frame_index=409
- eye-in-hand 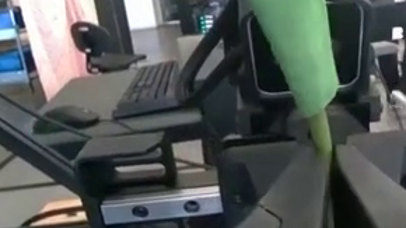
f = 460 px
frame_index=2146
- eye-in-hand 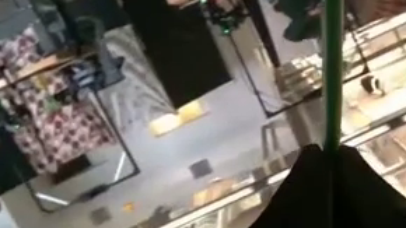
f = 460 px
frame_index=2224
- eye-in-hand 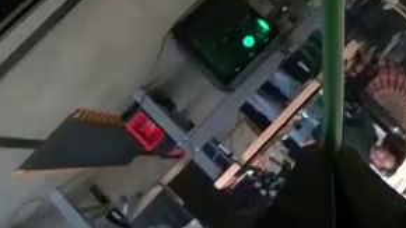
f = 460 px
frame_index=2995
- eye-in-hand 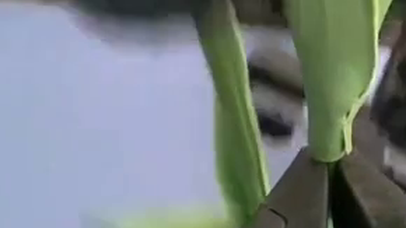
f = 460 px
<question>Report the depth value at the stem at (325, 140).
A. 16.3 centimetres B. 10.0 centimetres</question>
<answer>B</answer>
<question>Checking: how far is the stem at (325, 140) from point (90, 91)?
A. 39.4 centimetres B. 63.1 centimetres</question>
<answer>A</answer>
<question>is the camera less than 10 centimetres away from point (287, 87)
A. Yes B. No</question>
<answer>B</answer>
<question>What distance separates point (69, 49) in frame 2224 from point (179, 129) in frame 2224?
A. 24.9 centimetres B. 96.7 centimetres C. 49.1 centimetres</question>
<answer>B</answer>
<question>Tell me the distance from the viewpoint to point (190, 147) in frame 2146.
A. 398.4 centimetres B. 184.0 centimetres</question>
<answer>A</answer>
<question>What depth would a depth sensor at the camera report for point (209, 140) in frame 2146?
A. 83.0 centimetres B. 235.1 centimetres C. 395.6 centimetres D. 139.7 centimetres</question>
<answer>C</answer>
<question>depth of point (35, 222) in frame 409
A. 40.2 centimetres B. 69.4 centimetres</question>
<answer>B</answer>
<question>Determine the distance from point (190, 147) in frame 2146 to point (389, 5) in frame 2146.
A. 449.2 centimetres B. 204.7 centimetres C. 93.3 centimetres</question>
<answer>B</answer>
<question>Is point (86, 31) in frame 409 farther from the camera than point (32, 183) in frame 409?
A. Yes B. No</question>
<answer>A</answer>
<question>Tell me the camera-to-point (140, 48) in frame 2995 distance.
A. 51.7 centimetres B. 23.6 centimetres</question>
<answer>A</answer>
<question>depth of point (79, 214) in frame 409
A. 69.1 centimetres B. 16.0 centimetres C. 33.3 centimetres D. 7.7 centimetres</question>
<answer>A</answer>
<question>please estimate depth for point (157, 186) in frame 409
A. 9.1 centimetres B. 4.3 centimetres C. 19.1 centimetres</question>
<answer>C</answer>
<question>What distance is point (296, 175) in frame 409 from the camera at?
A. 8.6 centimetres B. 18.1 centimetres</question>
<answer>A</answer>
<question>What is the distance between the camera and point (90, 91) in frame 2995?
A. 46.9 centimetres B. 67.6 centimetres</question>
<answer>A</answer>
